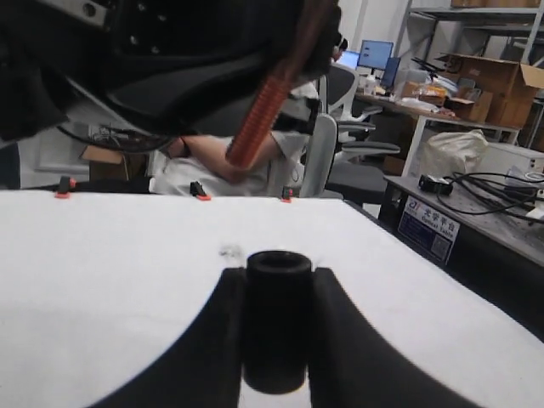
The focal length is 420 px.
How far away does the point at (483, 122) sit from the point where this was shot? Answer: 126.5 inches.
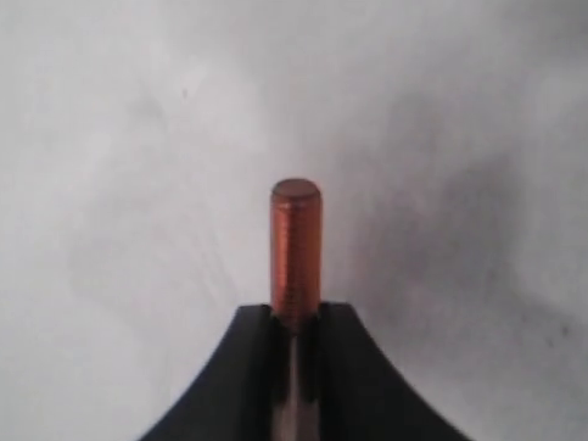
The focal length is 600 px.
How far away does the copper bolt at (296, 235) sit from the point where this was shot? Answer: 3.9 inches.
